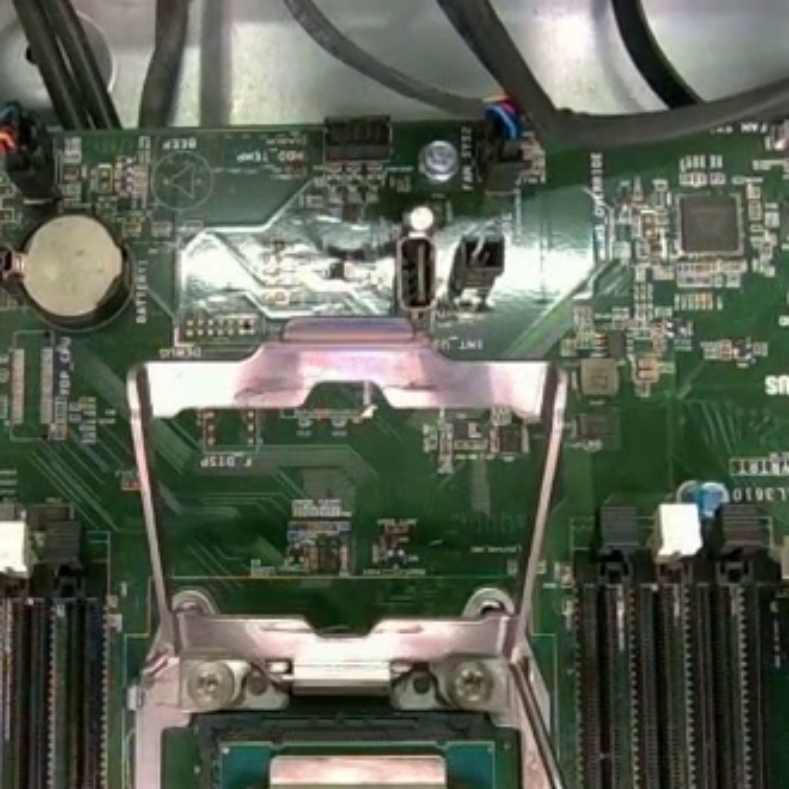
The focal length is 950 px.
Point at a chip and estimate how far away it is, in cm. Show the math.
Position in the image: (711, 216)
Edges: (711, 194), (711, 254)
Size in pixels = 254 - 194 = 60 px
Actual size: about 1.2 cm
Distance from the camera = focal length * actual size / size in pixels = 950 * 1.2 / 60 = 19.0 cm
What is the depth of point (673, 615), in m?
0.171
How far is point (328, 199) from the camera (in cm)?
18.5
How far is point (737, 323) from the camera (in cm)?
17.9
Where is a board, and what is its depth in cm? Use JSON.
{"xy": [747, 367], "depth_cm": 17.8}
